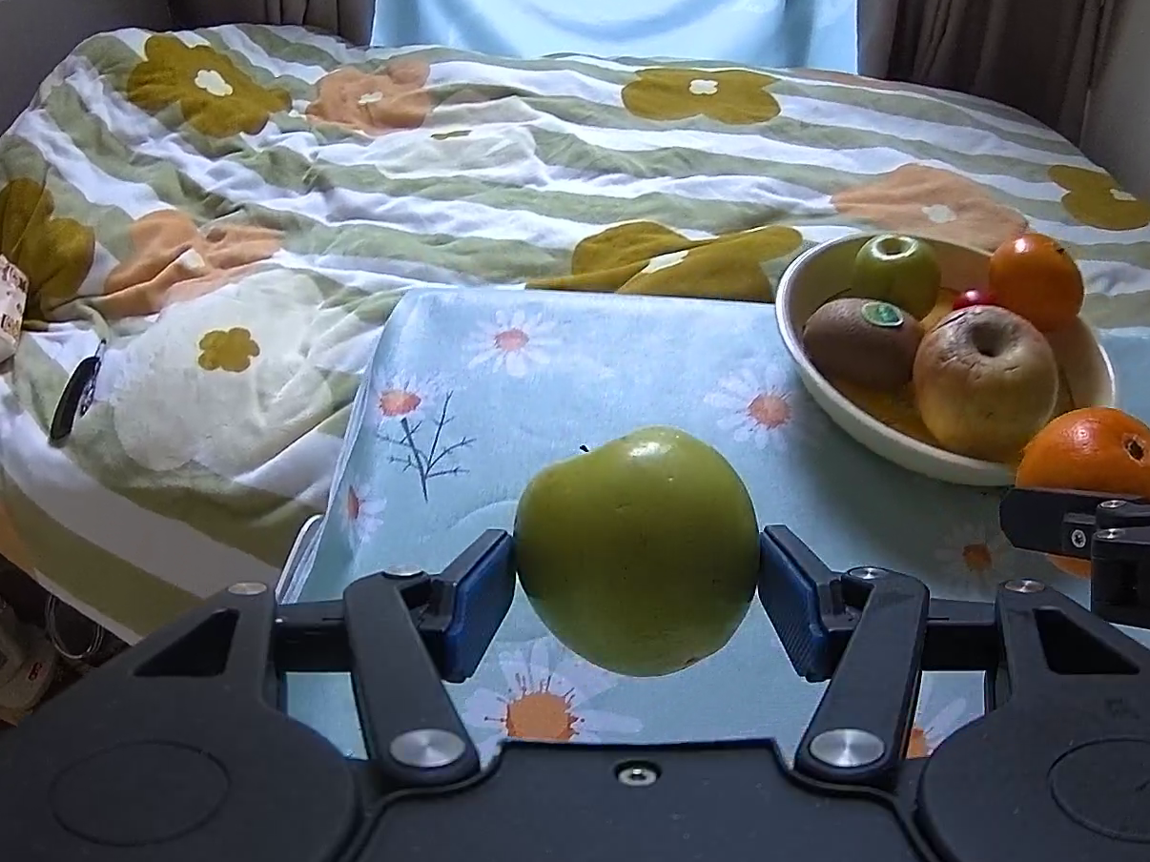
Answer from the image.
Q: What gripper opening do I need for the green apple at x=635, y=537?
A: 48 millimetres.
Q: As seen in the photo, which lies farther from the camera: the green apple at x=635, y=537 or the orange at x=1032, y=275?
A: The orange.
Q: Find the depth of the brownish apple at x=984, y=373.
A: 285 millimetres.
